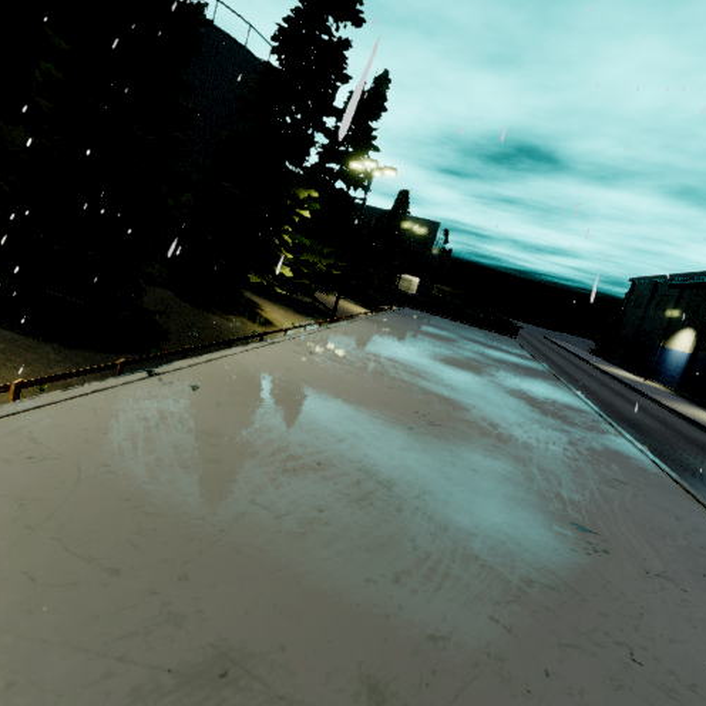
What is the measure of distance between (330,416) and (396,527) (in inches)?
29.2

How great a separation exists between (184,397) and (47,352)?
11.6 meters

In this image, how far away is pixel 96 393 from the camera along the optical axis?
1.47 m

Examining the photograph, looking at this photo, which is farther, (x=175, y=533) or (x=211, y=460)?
(x=211, y=460)

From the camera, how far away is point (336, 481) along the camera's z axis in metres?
1.38

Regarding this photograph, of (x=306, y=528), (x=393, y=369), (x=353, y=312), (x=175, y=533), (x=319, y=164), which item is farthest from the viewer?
(x=319, y=164)

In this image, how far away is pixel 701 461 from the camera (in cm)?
2467

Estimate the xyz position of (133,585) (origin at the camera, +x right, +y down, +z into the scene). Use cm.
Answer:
(-39, 40, 79)

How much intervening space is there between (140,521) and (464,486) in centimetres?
108

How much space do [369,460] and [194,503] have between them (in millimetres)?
684

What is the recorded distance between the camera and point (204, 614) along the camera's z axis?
786mm

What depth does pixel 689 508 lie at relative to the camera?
212 centimetres

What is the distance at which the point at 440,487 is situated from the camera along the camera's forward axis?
1.56 metres

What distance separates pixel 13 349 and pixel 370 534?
12.2 metres

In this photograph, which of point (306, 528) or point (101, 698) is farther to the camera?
point (306, 528)

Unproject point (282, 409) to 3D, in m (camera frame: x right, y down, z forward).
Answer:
(-0.29, 0.22, 1.84)

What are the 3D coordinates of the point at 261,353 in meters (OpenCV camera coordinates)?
(-0.54, 0.00, 2.60)

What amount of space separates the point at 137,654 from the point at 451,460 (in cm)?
135

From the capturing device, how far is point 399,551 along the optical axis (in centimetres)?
114

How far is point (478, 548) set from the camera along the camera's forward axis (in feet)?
4.14

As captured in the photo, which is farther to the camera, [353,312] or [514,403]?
[353,312]

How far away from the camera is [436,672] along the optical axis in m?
0.83

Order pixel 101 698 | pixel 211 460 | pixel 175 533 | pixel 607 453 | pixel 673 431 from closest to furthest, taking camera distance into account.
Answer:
pixel 101 698 → pixel 175 533 → pixel 211 460 → pixel 607 453 → pixel 673 431
